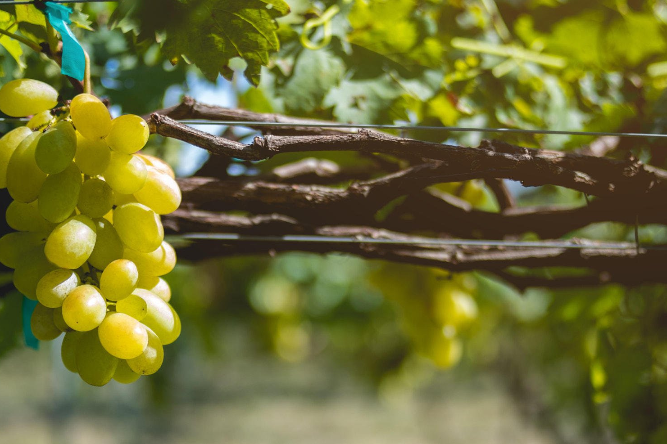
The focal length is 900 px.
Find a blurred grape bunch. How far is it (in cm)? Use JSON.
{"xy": [430, 308], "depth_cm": 116.6}
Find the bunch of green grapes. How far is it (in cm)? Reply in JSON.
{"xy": [88, 231], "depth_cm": 55.7}
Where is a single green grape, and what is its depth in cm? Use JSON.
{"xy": [24, 171], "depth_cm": 55.4}
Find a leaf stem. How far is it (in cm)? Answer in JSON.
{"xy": [2, 31], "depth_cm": 61.1}
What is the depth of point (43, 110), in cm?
59.1
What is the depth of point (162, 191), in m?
0.57
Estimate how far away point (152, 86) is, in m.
0.89
